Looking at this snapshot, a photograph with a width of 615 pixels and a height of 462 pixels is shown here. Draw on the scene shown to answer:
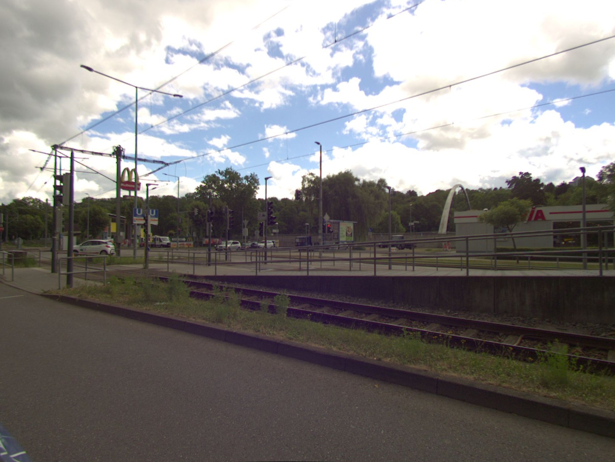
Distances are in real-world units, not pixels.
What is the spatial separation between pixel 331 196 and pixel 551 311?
194 ft

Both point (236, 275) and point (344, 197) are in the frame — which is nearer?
point (236, 275)

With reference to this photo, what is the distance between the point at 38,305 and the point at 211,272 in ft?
31.3

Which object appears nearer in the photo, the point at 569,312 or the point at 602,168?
the point at 569,312

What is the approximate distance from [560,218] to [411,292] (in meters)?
32.2

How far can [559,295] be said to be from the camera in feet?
25.4

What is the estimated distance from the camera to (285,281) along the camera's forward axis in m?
12.4

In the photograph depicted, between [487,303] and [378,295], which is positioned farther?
[378,295]

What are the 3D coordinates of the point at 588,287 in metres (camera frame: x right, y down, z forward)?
(5.24, 1.03, 7.41)

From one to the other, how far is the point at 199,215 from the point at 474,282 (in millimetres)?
65354

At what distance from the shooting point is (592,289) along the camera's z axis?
24.2 feet

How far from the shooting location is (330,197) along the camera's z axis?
2620 inches

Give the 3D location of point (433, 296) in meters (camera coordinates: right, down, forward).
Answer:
(2.99, 1.51, 9.28)

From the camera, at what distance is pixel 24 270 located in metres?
18.2

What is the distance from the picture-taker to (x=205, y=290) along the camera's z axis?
493 inches

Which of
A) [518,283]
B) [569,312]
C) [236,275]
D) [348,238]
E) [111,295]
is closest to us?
[569,312]

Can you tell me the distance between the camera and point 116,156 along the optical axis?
87.3 ft

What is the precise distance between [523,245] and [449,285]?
32568mm

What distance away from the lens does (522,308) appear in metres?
8.10

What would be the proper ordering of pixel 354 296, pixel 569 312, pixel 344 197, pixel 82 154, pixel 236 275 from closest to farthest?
pixel 569 312, pixel 354 296, pixel 236 275, pixel 82 154, pixel 344 197

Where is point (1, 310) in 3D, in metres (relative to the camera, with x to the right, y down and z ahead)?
(-6.72, 1.69, 8.15)

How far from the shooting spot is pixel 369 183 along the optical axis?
73.9 meters

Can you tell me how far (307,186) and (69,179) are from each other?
2393 inches
